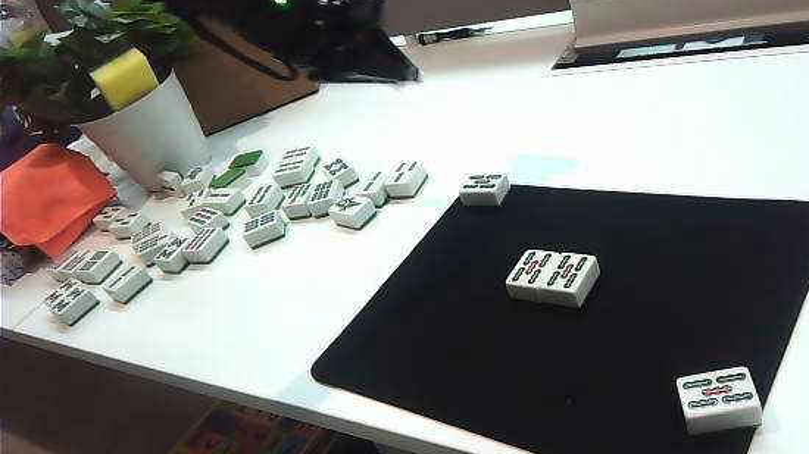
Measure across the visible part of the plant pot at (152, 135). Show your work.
True size ≈ 12.9 cm
Edges: (114, 160), (193, 115)
Size in the image = sqrt((193 - 114)^2 + (160 - 115)^2) = 91 px
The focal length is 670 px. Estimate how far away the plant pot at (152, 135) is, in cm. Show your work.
Depth = focal length * true size / size in the image = 670 * 12.9 / 91 = 95.0 cm
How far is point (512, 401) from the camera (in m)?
0.491
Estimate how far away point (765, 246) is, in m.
0.522
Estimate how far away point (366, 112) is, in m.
0.985
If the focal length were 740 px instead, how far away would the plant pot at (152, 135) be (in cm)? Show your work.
Depth = focal length * true size / size in the image = 740 * 12.9 / 91 = 104.9 cm
